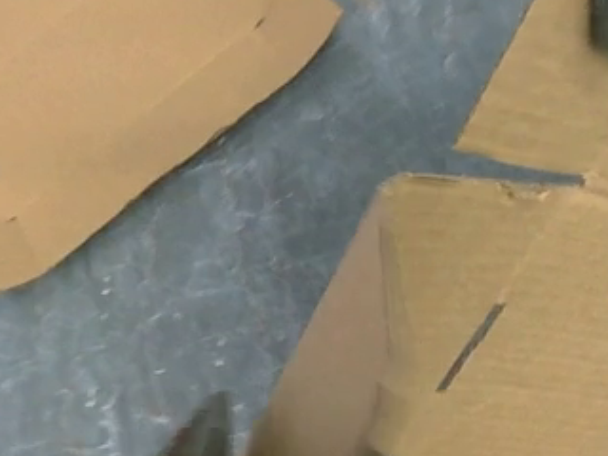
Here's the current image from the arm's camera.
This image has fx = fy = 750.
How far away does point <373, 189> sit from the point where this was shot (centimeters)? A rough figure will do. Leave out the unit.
38
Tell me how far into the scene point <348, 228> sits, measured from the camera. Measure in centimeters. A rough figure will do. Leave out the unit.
38
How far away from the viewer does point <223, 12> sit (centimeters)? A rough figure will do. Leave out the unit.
43
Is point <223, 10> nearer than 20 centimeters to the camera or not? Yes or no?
no
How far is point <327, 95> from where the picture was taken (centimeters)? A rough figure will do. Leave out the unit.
40
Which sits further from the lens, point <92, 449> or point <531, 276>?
point <92, 449>
